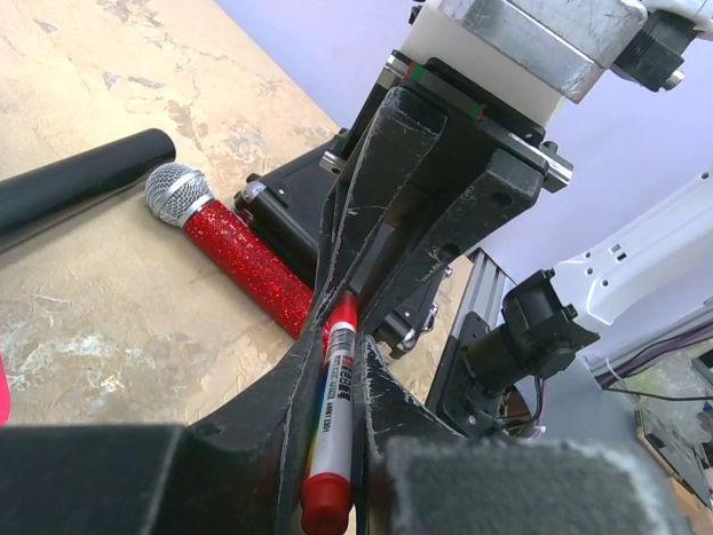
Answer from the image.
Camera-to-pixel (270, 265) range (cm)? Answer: 37.3 cm
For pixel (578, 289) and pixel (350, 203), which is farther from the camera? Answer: pixel (578, 289)
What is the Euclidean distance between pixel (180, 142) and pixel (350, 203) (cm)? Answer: 34.1 cm
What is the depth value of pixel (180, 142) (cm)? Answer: 45.1 cm
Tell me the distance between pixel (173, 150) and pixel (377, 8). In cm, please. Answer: 43.1 cm
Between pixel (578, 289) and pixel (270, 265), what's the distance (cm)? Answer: 29.2 cm
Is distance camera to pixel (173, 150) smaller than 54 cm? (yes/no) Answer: yes
